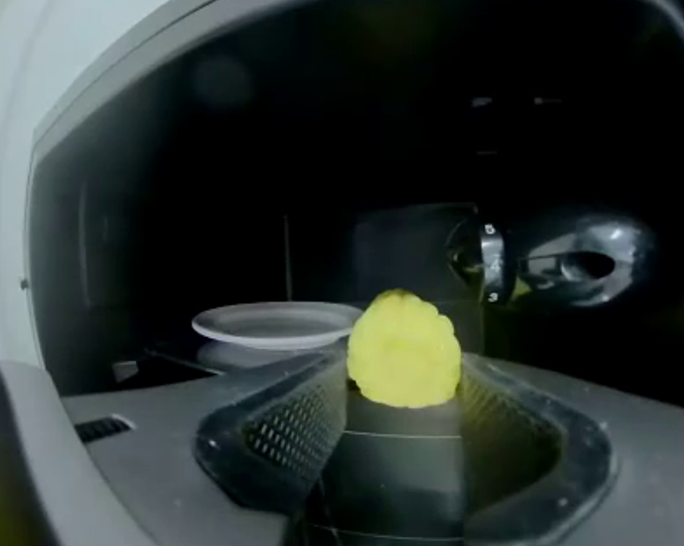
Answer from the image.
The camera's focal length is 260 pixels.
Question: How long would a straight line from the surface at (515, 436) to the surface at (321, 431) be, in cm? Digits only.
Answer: 6

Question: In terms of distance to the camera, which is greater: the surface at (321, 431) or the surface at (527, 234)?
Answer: surface at (321, 431)

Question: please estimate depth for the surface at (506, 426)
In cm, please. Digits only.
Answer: 6

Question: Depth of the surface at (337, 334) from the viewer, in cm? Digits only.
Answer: 20

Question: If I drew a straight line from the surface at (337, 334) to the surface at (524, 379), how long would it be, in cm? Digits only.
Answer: 14

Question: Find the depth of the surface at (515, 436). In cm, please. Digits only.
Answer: 6

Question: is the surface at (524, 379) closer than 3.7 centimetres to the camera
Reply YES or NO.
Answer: NO

